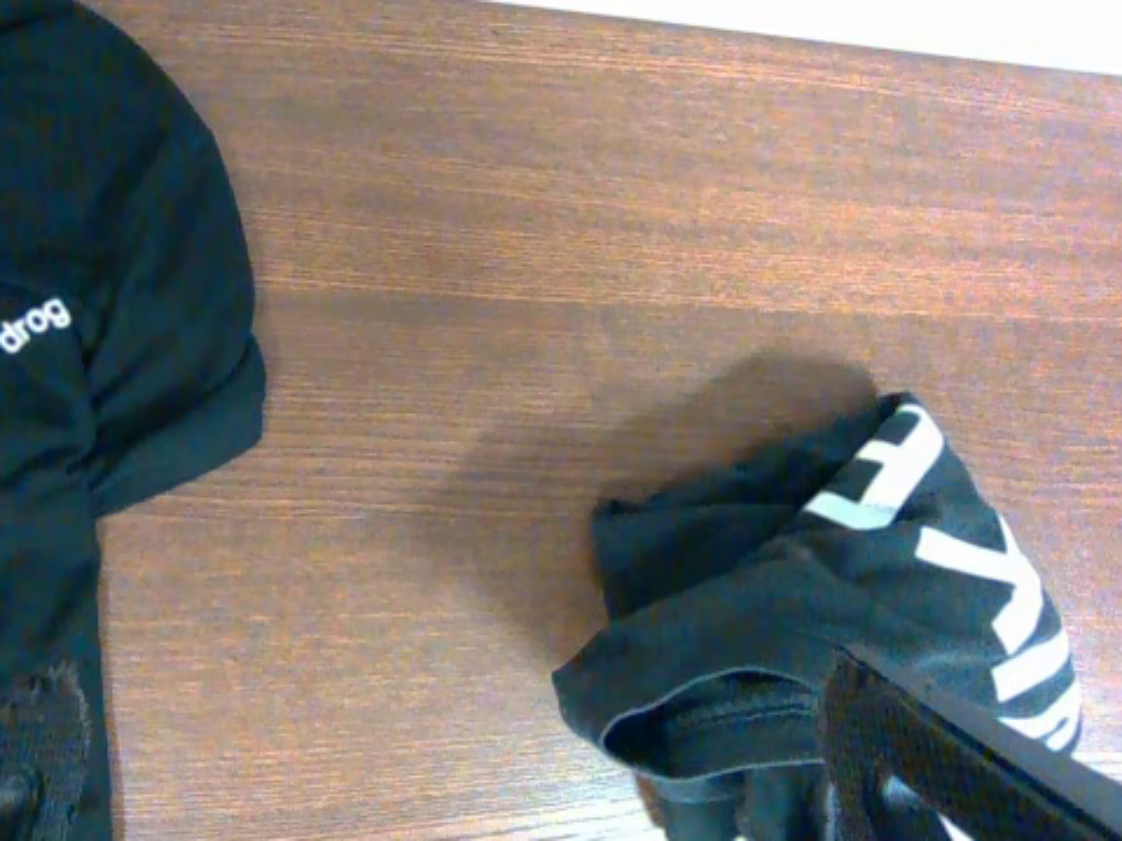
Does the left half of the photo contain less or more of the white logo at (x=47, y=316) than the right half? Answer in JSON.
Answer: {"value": "more"}
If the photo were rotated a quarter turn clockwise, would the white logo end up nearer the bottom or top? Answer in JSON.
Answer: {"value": "top"}
